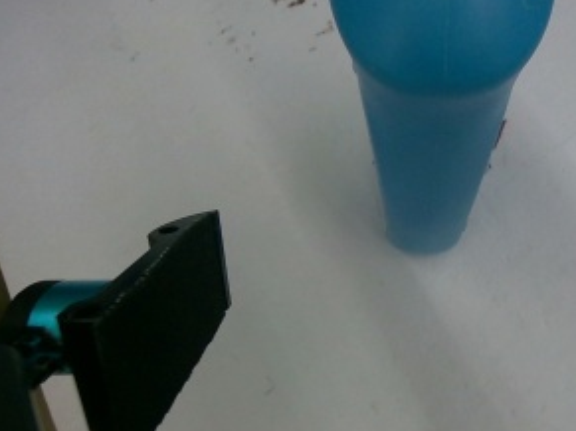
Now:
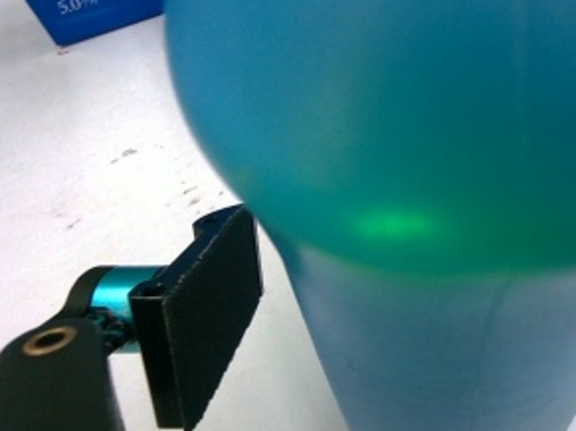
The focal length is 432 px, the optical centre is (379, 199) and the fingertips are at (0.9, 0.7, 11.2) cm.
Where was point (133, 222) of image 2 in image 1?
[184, 57]
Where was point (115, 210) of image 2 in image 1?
[167, 45]
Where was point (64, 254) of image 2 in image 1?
[135, 81]
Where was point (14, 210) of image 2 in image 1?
[79, 43]
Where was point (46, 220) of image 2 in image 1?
[110, 52]
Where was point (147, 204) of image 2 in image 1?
[192, 41]
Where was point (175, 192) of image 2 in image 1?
[213, 31]
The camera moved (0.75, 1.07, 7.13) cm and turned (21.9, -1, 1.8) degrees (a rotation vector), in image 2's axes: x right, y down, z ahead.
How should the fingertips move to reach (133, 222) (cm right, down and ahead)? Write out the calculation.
Same point in image 1: (184, 57)
Lens distortion: small
Without the rotation = (184, 57) rotated by (-21.9, 1, -1.8) degrees = (200, 233)
Parallax in x = 200 - 133 = 67 px
Pixels from centre = 200 - 379 = -179 px
Depth = (focal length × move right - pixels from centre × move ahead) / parallax = (432 × 0.75 - (-179) × 7.13) / 67 = (324 - (-1276.27)) / 67 = 1600.27 / 67 = 23.9 cm
Right of the camera = (x - centre x) × depth / focal length = (133 - 379) × 23.9 / 432 = -13.6 cm
Down from the camera = (y - centre y) × depth / focal length = (222 - 199) × 23.9 / 432 = 1.3 cm
From the fingertips = (right, down, depth) - fingertips = (-13.6, 1.3, 23.9) - (0.9, 0.7, 11.2) = (-14.5, 0.6, 12.7) cm
Between the fingers? no
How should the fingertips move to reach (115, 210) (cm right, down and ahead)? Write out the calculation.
Same point in image 1: (167, 45)
Lens distortion: small
Without the rotation = (167, 45) rotated by (-21.9, 1, -1.8) degrees = (186, 223)
Parallax in x = 186 - 115 = 71 px
Pixels from centre = 186 - 379 = -193 px
Depth = (focal length × move right - pixels from centre × move ahead) / parallax = (432 × 0.75 - (-193) × 7.13) / 71 = (324 - (-1376.09)) / 71 = 1700.09 / 71 = 23.9 cm
Right of the camera = (x - centre x) × depth / focal length = (115 - 379) × 23.9 / 432 = -14.6 cm
Down from the camera = (y - centre y) × depth / focal length = (210 - 199) × 23.9 / 432 = 0.6 cm
From the fingertips = (right, down, depth) - fingertips = (-14.6, 0.6, 23.9) - (0.9, 0.7, 11.2) = (-15.5, -0.1, 12.7) cm
Between the fingers? no
